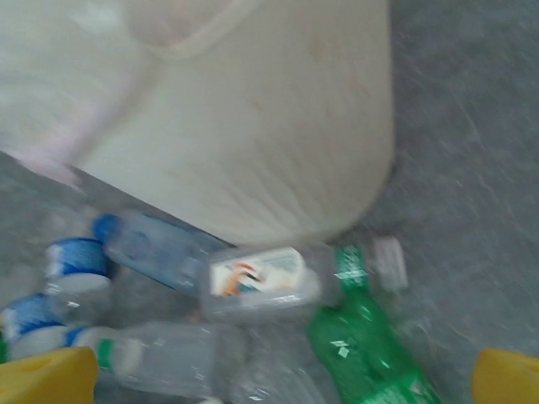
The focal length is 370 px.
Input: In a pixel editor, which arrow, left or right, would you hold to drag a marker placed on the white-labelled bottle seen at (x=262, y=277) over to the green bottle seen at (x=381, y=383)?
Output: right
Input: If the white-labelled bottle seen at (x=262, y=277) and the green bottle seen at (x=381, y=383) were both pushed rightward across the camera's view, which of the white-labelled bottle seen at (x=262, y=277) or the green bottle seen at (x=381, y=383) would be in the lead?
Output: the green bottle
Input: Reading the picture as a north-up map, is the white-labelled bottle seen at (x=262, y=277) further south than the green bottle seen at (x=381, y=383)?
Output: no
